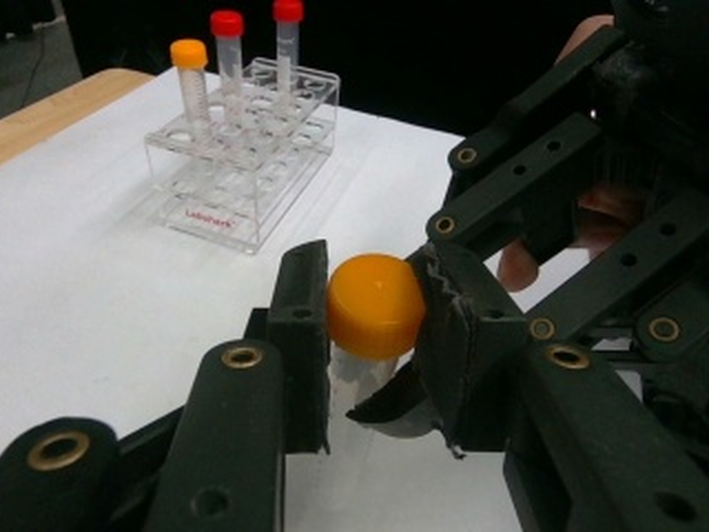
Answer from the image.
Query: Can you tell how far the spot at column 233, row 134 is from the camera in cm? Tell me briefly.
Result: I'd estimate 32.3 cm.
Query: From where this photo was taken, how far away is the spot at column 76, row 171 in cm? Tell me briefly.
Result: Maybe 38.8 cm.
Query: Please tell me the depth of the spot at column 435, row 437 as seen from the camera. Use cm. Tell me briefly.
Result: 25.3 cm, roughly.
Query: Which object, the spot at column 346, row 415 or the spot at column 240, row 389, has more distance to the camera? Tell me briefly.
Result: The spot at column 346, row 415 sits farther back.
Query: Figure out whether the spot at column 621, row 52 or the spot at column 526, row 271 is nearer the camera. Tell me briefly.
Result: Should be the spot at column 621, row 52.
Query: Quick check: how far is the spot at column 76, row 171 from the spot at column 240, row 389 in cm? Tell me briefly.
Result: Estimated: 40.2 cm.
